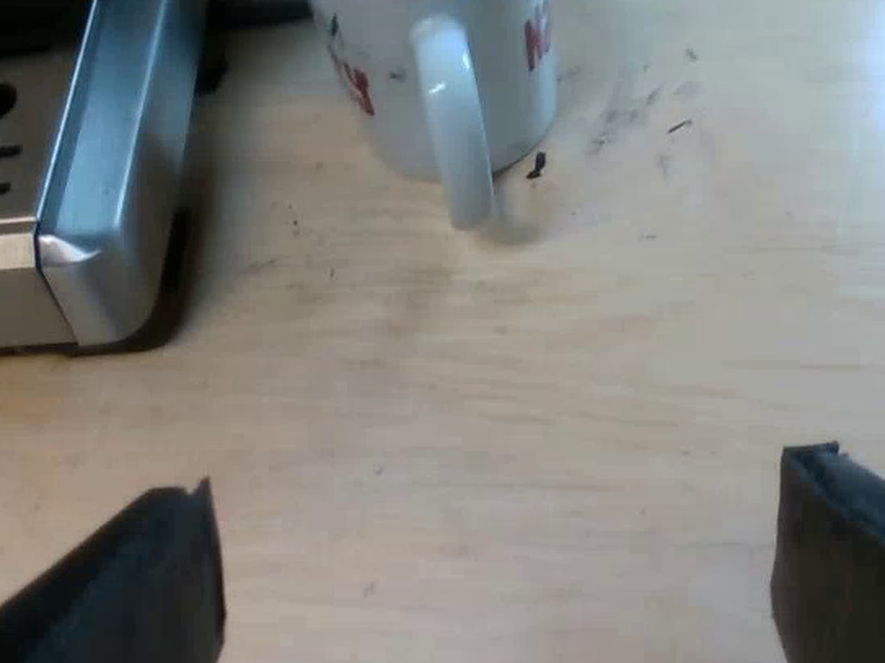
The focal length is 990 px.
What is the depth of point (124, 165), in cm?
34.2
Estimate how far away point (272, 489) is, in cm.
32.8
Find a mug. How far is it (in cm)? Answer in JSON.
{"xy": [429, 30], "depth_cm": 30.8}
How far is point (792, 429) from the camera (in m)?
0.315
